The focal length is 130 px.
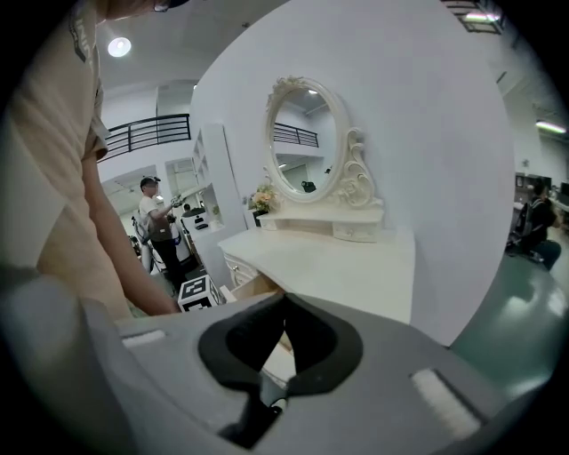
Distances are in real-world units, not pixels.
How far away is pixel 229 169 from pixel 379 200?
1.481 metres

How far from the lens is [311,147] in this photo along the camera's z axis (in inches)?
25.85

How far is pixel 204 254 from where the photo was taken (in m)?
1.320

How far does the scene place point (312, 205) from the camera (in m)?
0.726

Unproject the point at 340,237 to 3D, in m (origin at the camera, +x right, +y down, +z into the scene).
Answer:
(0.225, 0.056, 0.532)

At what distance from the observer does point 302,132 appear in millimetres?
659

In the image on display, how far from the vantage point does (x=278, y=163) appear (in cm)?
86.7

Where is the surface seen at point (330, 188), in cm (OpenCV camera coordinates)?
(21.2, -16.7, 61.0)

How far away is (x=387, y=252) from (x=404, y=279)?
132 millimetres

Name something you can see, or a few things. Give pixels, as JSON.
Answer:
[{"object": "oval mirror", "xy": [306, 143]}]

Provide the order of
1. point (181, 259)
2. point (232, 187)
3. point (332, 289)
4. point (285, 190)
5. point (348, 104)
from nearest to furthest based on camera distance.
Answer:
point (332, 289) → point (348, 104) → point (285, 190) → point (232, 187) → point (181, 259)

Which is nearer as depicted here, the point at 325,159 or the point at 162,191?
the point at 325,159

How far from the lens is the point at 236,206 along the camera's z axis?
1.510 metres

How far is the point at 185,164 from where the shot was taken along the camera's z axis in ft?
10.272

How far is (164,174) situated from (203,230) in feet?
7.502

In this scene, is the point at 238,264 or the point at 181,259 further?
the point at 181,259

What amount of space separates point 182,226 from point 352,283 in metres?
3.235

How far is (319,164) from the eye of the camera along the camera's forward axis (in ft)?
2.145
